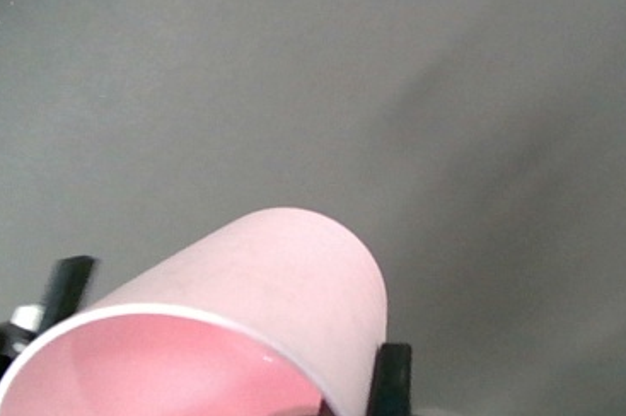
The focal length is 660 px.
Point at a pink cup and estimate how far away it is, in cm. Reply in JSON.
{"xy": [185, 362], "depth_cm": 18.1}
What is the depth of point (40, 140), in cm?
62.6
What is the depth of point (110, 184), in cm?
63.8
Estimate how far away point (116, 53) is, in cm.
59.6
